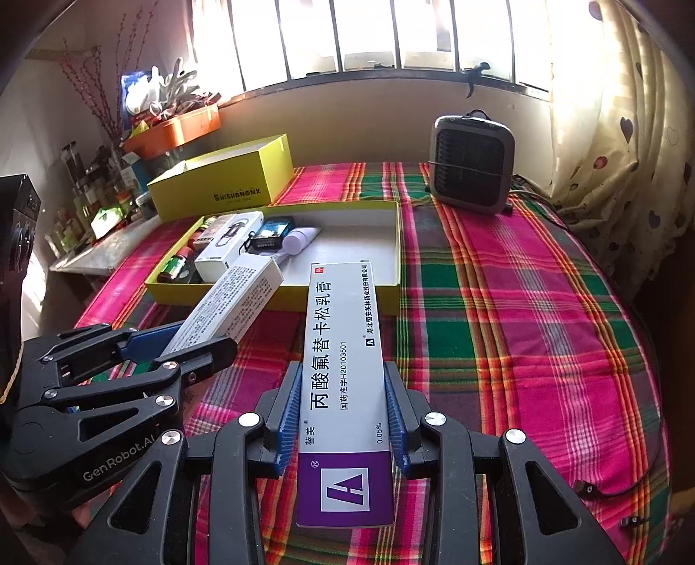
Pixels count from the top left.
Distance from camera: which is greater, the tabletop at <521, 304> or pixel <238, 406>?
tabletop at <521, 304>
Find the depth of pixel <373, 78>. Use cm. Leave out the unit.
46.8
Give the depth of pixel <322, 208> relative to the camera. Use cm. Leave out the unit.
31.8
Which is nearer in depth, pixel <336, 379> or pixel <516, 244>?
pixel <336, 379>
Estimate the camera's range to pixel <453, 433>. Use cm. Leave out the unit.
7.0
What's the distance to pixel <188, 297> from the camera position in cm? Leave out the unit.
24.5
